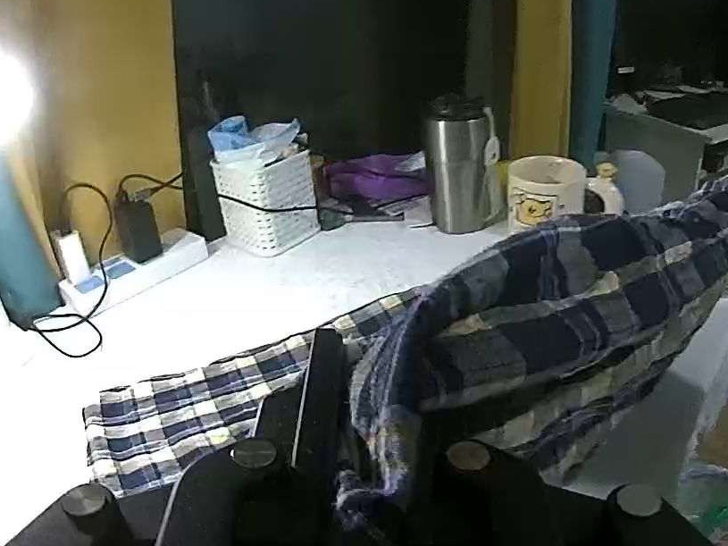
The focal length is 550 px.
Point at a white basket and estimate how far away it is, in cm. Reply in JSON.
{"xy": [264, 197], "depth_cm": 63.7}
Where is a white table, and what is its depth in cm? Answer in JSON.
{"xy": [25, 422], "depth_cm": 39.4}
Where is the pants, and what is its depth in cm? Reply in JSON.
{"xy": [559, 323], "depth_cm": 12.8}
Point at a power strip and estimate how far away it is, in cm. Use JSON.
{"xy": [132, 268], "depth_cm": 60.9}
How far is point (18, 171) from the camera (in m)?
0.47
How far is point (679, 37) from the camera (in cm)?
147.1
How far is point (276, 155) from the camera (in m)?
0.64
